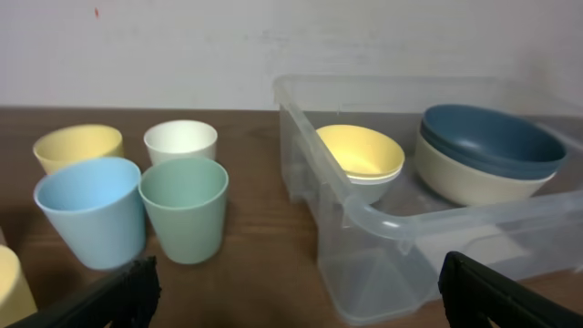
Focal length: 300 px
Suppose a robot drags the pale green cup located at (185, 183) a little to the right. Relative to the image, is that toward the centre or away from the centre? Toward the centre
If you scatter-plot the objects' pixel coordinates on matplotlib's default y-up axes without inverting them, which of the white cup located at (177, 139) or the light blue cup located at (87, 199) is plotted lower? The white cup
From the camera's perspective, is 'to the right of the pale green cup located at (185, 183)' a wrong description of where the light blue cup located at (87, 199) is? Yes
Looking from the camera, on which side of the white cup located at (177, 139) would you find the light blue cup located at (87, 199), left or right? Left
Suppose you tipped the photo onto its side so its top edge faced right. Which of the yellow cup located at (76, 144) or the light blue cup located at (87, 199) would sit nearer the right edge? The yellow cup
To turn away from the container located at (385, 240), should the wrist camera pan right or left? Left
